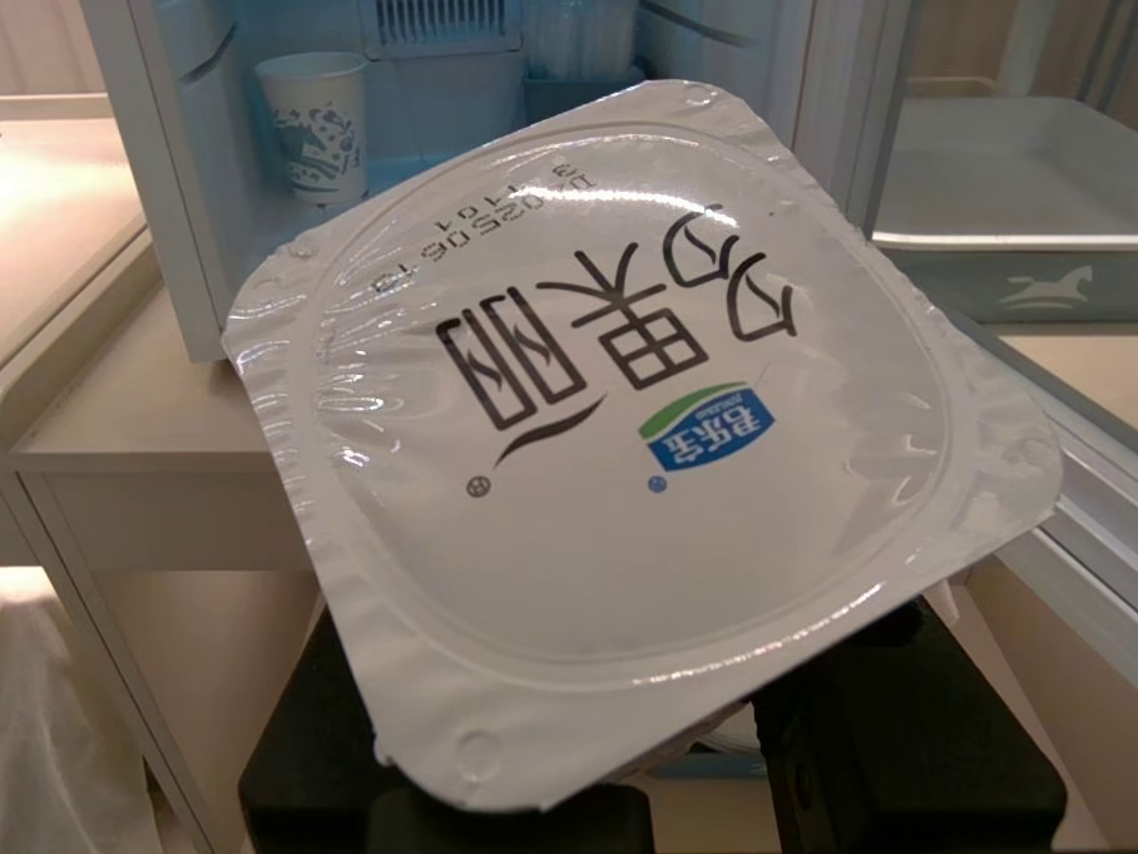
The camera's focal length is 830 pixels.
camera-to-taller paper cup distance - 0.528 meters
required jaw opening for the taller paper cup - 0.058 meters
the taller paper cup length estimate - 0.094 meters
